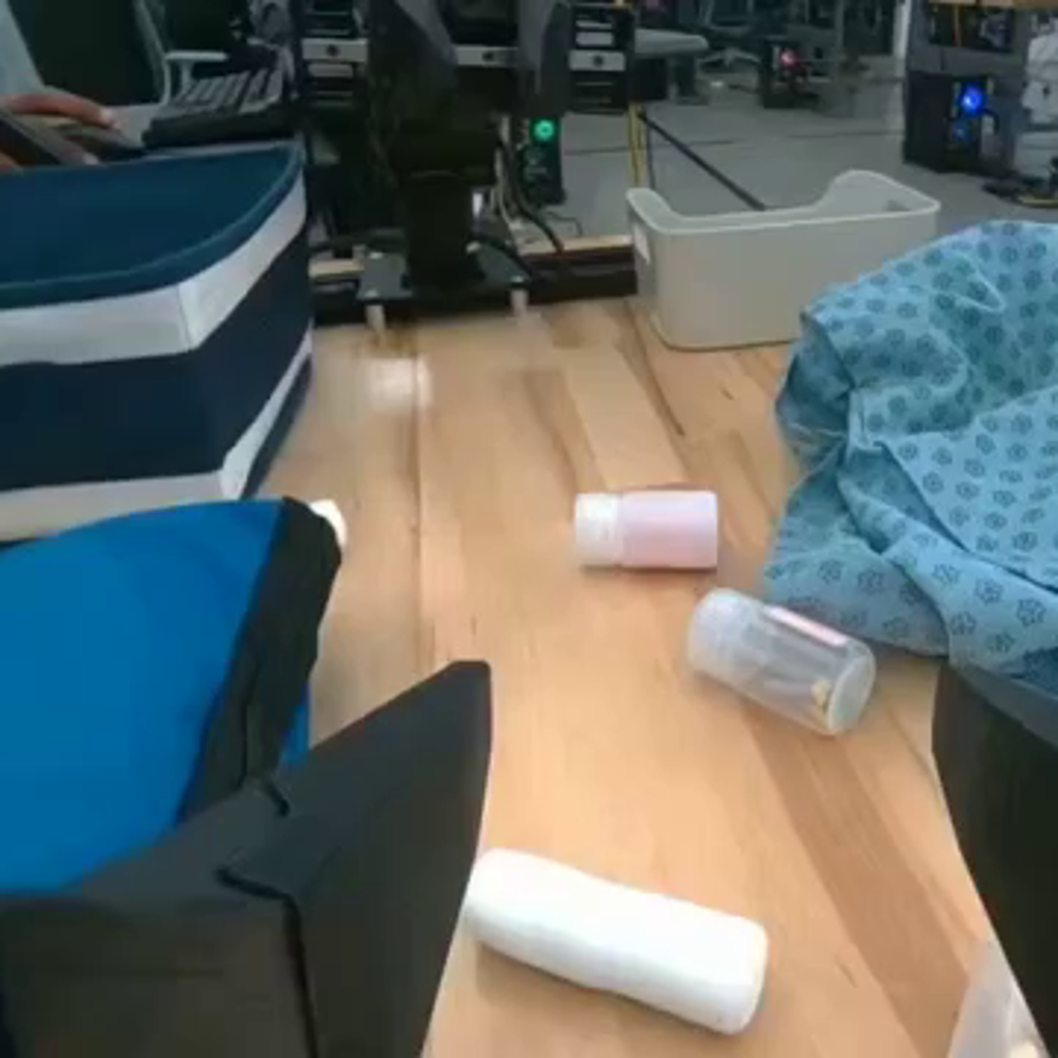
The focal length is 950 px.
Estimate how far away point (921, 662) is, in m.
0.354
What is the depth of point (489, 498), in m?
0.475
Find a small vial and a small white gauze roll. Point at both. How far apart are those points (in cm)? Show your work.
Small vial: at (800, 665), depth ≈ 31.8 cm
Small white gauze roll: at (642, 944), depth ≈ 23.3 cm
Offset in the image plane ≈ 7.8 cm
Depth offset = 31.8 - 23.3 = 8.5 cm
Straight-line distance = √(offset in the image plane² + depth offset²) = √(7.8² + 8.5²) = 11.5 cm
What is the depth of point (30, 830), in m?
0.216
